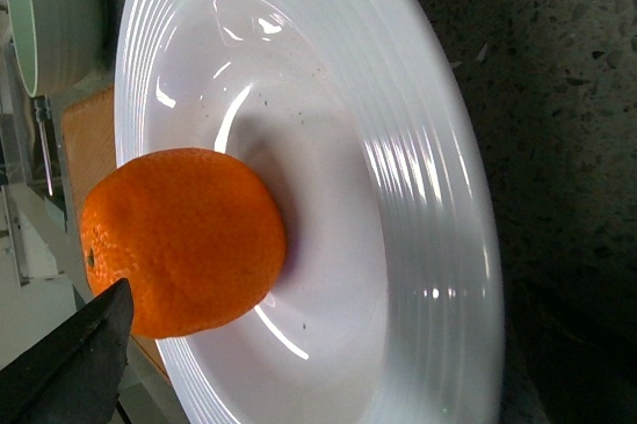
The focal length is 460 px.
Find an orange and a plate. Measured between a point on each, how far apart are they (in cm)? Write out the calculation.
Orange: pixel (182, 223), depth ≈ 14.7 cm
Plate: pixel (280, 49), depth ≈ 15.2 cm
Offset in the image plane ≈ 6.5 cm
Depth offset = 15.2 − 14.7 = 0.5 cm
Distance = √(offset in the image plane² + depth offset²) = √(6.5² + 0.5²) = 6.5 cm
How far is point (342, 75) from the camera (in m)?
0.10
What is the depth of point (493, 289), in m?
0.07
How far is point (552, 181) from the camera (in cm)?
9.8
